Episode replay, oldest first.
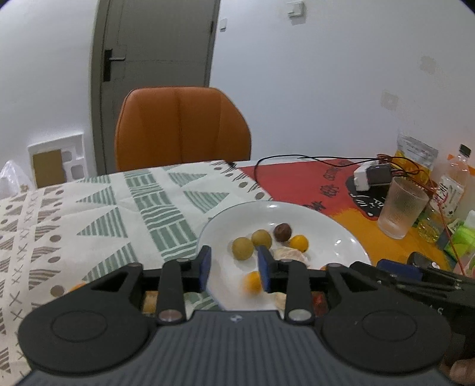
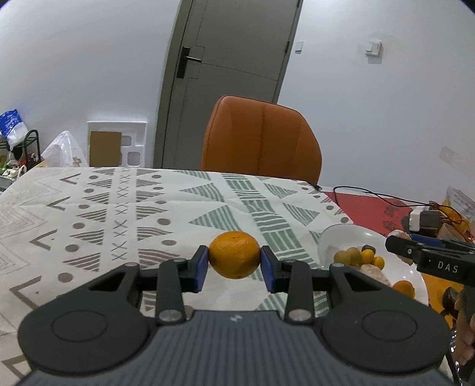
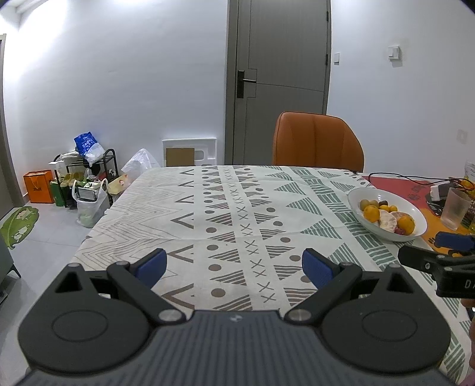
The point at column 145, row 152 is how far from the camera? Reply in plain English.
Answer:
I'd say 1.647 m.
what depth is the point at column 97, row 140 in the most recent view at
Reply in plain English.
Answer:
Its depth is about 1.679 m.
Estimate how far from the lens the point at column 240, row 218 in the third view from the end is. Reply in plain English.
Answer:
0.286 m or so.
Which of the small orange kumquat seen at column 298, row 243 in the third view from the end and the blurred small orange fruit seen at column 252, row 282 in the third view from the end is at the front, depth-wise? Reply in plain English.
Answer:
The blurred small orange fruit.
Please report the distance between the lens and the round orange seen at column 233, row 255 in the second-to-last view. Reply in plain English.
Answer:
0.136 m, roughly.
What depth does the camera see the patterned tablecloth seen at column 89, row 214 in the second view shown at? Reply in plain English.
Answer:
The patterned tablecloth seen at column 89, row 214 in the second view shown sits about 0.266 m away.
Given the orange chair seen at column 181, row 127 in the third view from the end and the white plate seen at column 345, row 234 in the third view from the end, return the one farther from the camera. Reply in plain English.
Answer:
The orange chair, I'd say.
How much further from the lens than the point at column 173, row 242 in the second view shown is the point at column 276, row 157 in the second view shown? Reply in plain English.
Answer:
Close to 0.527 m.
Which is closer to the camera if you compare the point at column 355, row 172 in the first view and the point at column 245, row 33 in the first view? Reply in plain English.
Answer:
The point at column 355, row 172 in the first view is in front.
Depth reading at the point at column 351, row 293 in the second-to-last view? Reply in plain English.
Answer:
It's 0.067 m away.
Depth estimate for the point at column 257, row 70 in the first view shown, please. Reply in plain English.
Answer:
The point at column 257, row 70 in the first view shown sits about 1.065 m away.
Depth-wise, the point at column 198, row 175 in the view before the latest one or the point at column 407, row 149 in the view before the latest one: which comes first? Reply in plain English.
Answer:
It looks like the point at column 198, row 175 in the view before the latest one is nearer.
